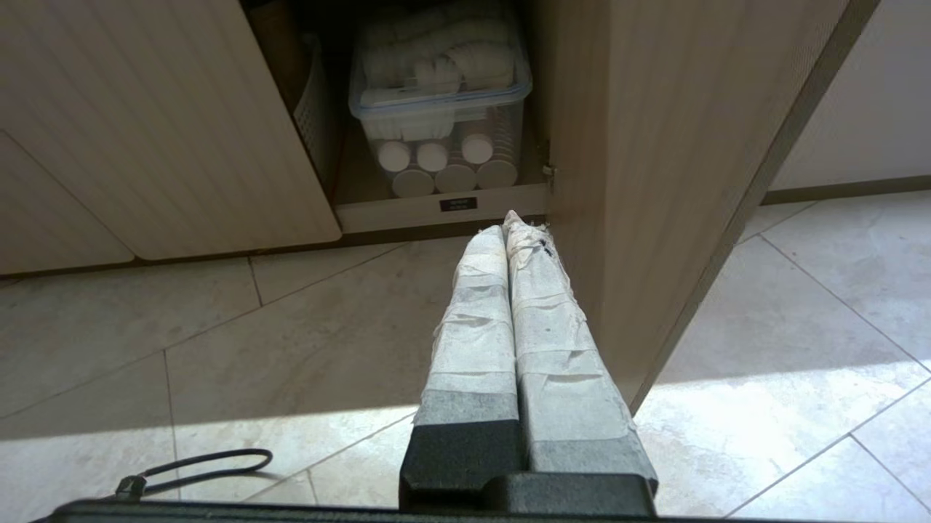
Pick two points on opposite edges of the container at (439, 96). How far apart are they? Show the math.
Actual size ≈ 29.5 cm
Opposite edges: (349, 105), (531, 88)
Apparent size = √((531 - 349)² + (105 - 88)²) = 183 px
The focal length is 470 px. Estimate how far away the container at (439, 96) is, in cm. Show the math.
Depth = focal length × actual size / apparent size = 470 × 29.5 / 183 = 75.8 cm
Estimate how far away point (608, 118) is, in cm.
50.7
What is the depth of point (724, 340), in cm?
77.5
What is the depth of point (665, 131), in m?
0.392
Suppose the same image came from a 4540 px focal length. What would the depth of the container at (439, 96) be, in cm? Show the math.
Depth = focal length × actual size / apparent size = 4540 × 29.5 / 183 = 731.9 cm
